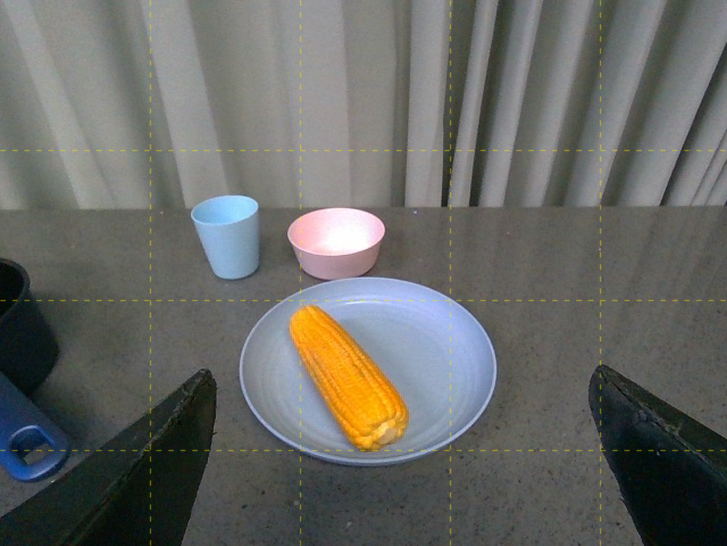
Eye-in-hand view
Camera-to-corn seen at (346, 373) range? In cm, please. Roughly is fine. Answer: Roughly 36 centimetres.
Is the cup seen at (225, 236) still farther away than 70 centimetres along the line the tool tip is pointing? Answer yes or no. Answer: no
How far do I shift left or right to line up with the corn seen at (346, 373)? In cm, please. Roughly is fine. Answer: Estimate: 2 centimetres left.
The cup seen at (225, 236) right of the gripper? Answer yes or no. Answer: no
